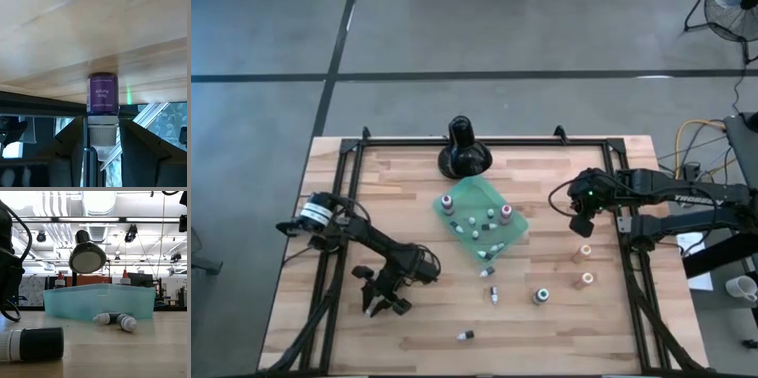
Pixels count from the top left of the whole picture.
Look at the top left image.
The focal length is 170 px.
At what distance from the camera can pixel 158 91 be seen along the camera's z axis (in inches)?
6.01

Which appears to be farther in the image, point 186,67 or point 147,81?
point 147,81

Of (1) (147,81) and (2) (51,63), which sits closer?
(2) (51,63)

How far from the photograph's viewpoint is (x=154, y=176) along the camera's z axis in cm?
6.2

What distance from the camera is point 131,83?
12.2cm

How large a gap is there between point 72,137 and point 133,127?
34 millimetres

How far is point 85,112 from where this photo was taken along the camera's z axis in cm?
25.9

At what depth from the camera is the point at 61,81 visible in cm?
11.6

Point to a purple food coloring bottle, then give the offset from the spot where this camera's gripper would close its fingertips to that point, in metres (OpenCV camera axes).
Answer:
(102, 93), offset (-0.002, -0.020, -0.017)

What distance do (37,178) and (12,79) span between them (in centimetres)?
9.0

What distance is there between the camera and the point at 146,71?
93 millimetres

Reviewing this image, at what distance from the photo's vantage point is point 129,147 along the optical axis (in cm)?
8.4

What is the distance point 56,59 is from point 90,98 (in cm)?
3.1

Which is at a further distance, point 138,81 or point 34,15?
point 138,81

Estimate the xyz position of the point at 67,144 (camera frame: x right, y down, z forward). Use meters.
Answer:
(-0.010, 0.021, 0.068)

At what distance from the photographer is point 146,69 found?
0.088 meters

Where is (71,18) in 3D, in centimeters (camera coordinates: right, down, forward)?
(-0.6, -2.0, 4.5)
